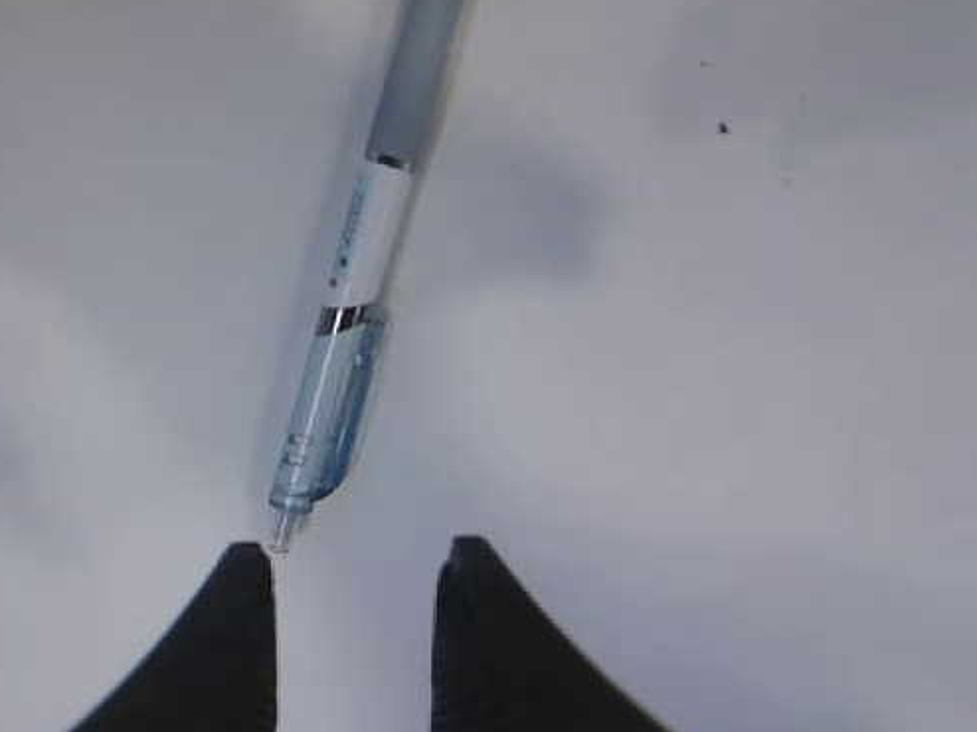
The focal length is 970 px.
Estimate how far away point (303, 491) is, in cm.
22.7
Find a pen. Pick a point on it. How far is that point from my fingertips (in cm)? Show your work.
Where the fingertips would meet: at (346, 567), depth ~ 12.1 cm
Pen: at (323, 430), depth ~ 22.4 cm
Forward = object depth - fingertip depth = 22.4 - 12.1 = 10.3 cm
Right of the fingertips ~ -0.6 cm
Down from the fingertips ~ -1.0 cm
Total distance = sqrt(forward**2 + right**2 + down**2) = sqrt(10.3**2 + (-0.6)**2 + (-1.0)**2) = 10.4 cm
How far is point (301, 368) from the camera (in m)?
0.231
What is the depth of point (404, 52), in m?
0.205
